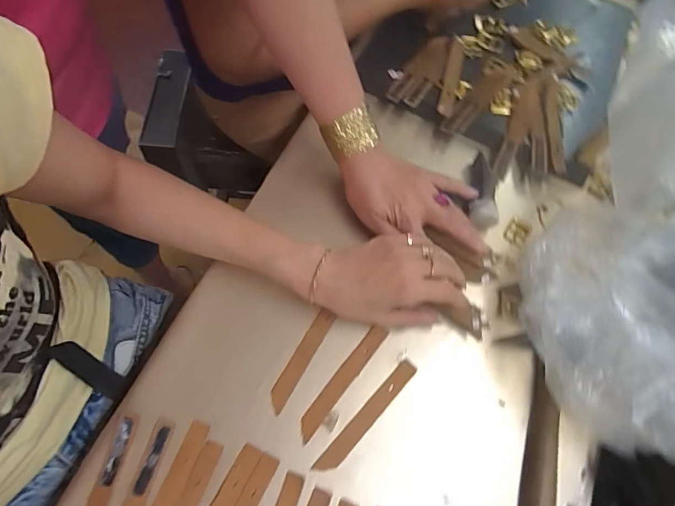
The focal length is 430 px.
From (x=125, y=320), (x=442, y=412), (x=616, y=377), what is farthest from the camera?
(x=125, y=320)

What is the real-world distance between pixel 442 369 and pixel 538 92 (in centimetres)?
34.7

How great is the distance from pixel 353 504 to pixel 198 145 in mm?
593

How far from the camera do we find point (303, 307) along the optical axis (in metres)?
0.415

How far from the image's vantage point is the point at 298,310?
1.359ft

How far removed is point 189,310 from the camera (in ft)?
1.318

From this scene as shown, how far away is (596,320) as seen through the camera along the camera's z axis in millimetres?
347

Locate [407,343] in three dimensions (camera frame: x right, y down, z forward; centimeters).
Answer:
(6.7, 8.7, 41.3)

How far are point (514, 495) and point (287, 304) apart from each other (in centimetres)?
25.9

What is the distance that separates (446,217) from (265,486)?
11.61 inches

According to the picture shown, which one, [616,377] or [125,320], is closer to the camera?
[616,377]

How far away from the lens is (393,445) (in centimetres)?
37.9

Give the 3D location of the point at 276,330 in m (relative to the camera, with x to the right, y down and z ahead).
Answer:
(-0.057, 0.073, 0.408)

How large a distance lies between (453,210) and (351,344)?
0.170 metres

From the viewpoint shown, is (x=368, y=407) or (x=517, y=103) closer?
(x=368, y=407)

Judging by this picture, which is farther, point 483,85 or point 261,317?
point 483,85

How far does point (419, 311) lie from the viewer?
1.306 feet

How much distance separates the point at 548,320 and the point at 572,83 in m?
0.334

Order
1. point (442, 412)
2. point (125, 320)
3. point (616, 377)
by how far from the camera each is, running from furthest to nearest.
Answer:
point (125, 320), point (442, 412), point (616, 377)

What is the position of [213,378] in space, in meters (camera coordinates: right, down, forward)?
(-0.111, 0.112, 0.388)

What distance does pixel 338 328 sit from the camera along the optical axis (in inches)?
16.26

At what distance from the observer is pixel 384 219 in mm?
429

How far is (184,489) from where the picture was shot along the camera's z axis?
0.351 m
